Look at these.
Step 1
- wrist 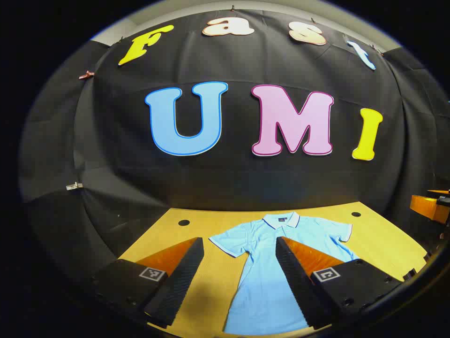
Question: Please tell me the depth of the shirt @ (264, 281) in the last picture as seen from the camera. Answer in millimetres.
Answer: 280 mm

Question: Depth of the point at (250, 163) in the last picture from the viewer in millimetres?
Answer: 578 mm

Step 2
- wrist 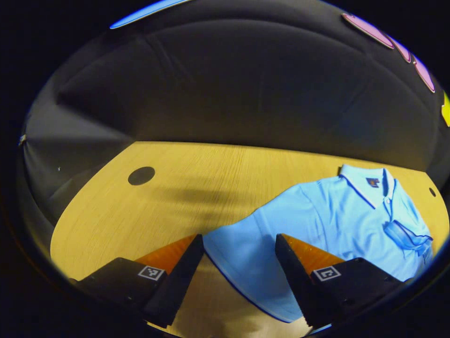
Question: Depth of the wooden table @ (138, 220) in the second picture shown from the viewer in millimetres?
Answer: 145 mm

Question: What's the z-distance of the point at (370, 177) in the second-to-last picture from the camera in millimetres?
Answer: 544 mm

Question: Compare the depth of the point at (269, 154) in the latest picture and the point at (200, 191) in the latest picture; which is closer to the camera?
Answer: the point at (200, 191) in the latest picture

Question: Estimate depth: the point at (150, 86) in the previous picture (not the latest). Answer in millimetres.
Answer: 500 mm

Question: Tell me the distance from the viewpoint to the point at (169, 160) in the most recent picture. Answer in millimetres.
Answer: 242 mm

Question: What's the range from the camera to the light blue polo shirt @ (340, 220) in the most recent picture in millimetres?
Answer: 136 mm

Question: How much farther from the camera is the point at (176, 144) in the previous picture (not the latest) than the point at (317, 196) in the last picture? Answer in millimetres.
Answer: 388 mm

